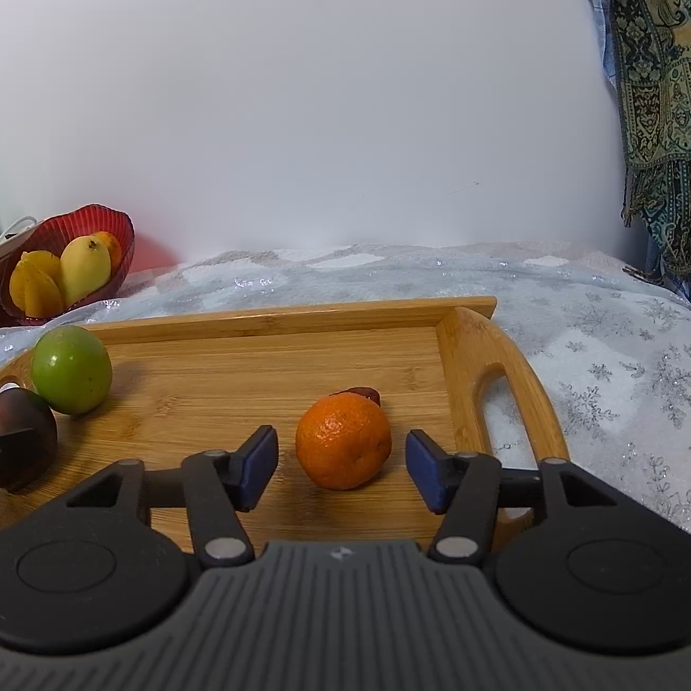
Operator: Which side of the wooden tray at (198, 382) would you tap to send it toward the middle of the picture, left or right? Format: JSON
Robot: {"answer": "left"}
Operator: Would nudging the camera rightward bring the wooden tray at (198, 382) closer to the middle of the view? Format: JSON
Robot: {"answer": "no"}
